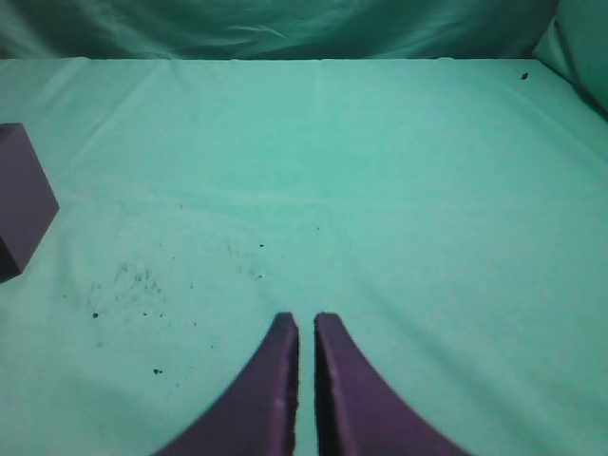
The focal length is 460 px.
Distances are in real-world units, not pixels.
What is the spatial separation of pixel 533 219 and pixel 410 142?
14.5 cm

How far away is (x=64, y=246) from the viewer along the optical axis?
13.70 inches

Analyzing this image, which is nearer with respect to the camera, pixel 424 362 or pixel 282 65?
pixel 424 362

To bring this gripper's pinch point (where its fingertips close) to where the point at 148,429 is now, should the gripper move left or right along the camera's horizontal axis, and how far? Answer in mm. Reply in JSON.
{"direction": "left", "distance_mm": 76}

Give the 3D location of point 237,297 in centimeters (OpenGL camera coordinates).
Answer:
(-4.4, -5.6, -29.9)

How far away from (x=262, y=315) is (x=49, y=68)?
0.573 metres

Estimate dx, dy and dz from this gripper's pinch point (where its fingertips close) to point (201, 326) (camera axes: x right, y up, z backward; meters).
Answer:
(-0.062, -0.044, -0.160)

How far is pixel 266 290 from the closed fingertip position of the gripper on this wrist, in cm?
18.5

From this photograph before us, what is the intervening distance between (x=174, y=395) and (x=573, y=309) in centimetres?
23.7

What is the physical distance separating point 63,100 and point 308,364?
486 millimetres

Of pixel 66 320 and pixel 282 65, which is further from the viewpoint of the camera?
pixel 282 65

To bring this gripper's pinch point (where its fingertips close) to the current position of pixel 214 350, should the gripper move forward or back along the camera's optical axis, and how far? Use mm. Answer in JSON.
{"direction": "forward", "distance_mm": 146}

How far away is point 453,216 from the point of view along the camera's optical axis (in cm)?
36.3

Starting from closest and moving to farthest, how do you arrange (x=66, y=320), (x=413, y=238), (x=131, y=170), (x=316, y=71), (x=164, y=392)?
1. (x=164, y=392)
2. (x=66, y=320)
3. (x=413, y=238)
4. (x=131, y=170)
5. (x=316, y=71)

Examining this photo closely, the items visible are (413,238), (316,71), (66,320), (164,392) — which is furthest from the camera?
(316,71)

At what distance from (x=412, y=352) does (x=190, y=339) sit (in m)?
0.128

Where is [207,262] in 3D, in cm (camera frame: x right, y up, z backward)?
(-6.9, -3.6, -32.7)

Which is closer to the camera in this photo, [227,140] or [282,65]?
[227,140]

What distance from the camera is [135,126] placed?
50.6 centimetres

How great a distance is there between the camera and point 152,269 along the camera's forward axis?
32.4 cm

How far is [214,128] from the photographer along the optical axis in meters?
0.495

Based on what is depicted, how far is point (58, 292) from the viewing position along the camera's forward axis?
12.18 inches

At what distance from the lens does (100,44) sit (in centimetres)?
70.3

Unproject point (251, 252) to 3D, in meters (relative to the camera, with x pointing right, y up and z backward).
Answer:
(-0.039, -0.030, -0.333)

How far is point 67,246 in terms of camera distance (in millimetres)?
348

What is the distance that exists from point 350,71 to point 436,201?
0.301 metres

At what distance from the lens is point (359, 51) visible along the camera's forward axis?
26.98 inches
